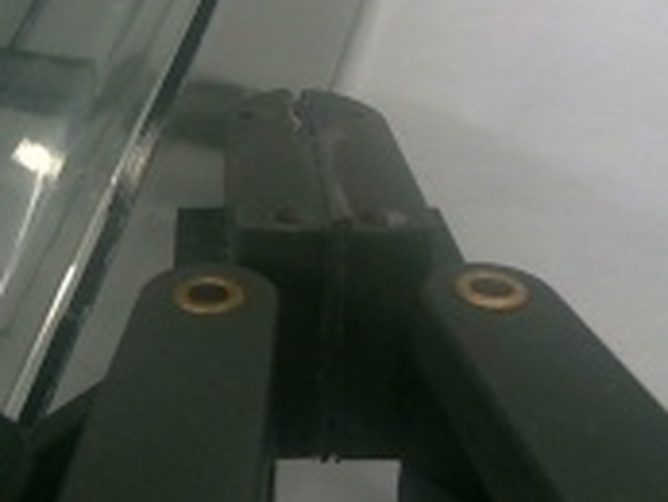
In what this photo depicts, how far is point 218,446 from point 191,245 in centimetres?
3.6

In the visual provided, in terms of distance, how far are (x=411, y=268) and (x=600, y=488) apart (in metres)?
0.03

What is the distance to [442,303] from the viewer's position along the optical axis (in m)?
0.07

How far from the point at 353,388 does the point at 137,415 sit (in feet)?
0.10

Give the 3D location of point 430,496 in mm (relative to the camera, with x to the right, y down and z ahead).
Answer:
(8, 22, 79)

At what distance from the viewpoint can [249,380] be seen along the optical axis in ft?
0.21

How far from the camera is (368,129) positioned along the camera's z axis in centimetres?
10.2

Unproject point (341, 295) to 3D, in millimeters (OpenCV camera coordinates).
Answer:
(0, 4, 82)

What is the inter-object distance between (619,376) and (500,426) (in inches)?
0.45

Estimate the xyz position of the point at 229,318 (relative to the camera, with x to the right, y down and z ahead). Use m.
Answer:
(-0.009, 0.006, 0.070)

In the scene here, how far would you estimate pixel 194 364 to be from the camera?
0.06 m

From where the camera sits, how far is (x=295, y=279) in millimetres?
81

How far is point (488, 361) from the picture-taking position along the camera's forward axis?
6.7cm

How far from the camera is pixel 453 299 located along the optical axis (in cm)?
7.4

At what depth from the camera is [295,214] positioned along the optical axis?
0.272ft

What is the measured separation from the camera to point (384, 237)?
0.08 m
